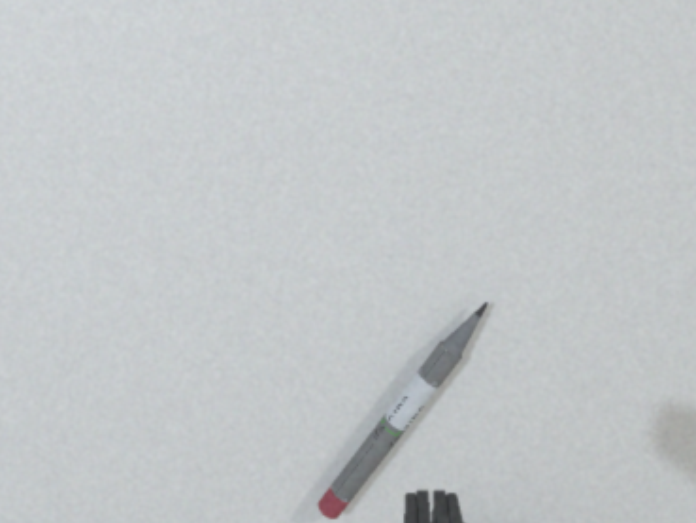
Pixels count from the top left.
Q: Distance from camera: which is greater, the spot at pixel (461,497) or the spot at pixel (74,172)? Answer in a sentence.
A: Comparing the spot at pixel (461,497) with the spot at pixel (74,172), the object at greater depth is the spot at pixel (461,497).
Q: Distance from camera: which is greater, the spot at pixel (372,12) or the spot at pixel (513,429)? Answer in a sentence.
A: Comparing the spot at pixel (372,12) with the spot at pixel (513,429), the object at greater depth is the spot at pixel (513,429).
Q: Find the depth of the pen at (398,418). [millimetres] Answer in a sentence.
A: The pen at (398,418) has a depth from the camera of 267mm.
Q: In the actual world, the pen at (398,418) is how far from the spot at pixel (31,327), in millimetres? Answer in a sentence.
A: Between the pen at (398,418) and the spot at pixel (31,327), the distance is 135mm.
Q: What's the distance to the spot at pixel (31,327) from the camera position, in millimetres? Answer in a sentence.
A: The depth of the spot at pixel (31,327) is 270mm.
